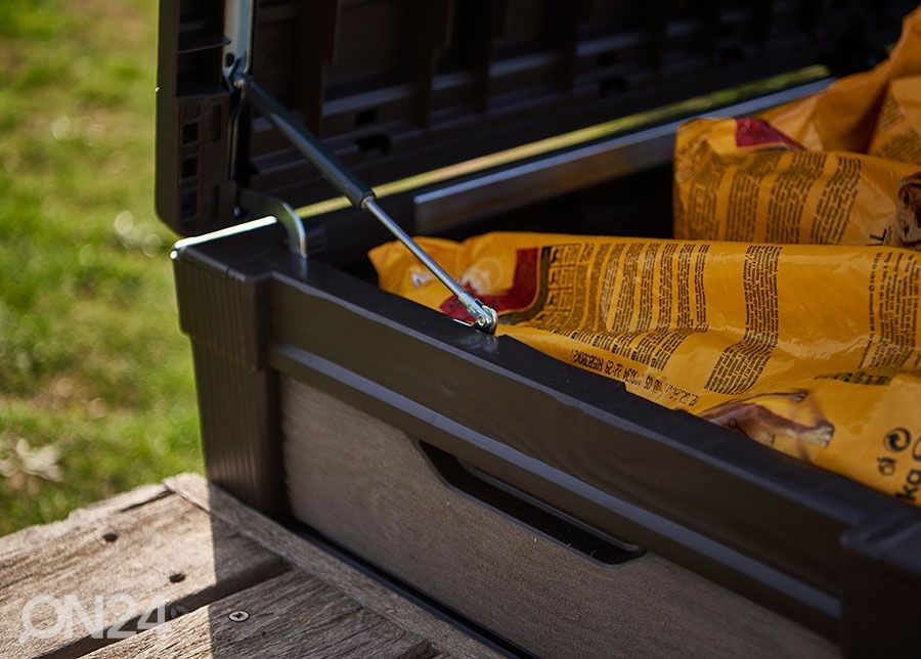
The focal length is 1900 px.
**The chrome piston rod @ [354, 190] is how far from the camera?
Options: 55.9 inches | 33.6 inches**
55.9 inches

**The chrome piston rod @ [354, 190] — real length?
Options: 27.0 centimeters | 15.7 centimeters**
27.0 centimeters

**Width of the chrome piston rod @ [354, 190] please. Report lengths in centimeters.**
1.6 centimeters

